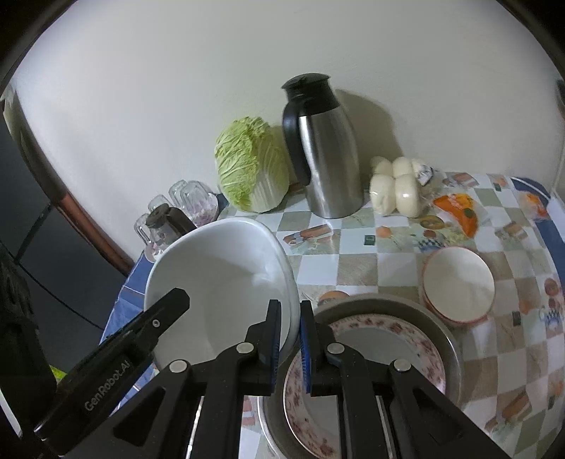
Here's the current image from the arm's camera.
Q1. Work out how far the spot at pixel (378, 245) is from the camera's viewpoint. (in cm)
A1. 35.2

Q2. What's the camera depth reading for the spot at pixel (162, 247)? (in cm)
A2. 52.0

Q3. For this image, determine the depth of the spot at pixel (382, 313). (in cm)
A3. 23.2

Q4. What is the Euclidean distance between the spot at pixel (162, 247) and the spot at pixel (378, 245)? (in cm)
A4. 52.3

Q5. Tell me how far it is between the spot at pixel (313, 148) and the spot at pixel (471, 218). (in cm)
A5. 31.1

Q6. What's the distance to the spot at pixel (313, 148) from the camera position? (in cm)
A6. 33.1

